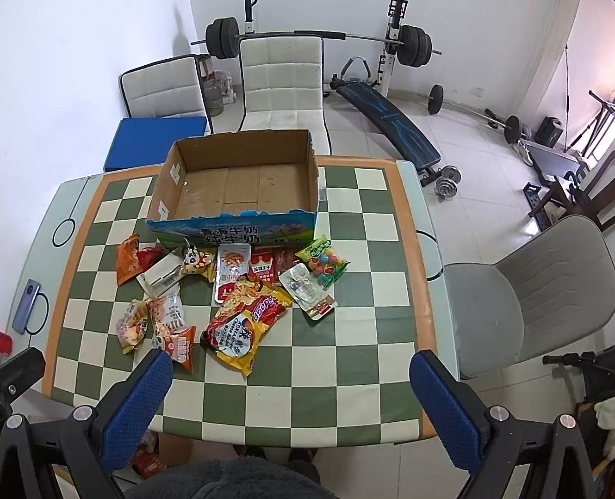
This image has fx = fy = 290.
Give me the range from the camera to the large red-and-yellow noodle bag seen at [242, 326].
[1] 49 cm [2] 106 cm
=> 1
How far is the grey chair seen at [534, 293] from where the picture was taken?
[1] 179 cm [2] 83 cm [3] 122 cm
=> 2
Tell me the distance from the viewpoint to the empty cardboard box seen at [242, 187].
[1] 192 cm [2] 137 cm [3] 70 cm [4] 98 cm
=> 3
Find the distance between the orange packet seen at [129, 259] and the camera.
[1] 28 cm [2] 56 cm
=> 2
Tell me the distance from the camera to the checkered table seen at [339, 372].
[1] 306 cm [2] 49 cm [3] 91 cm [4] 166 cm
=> 2
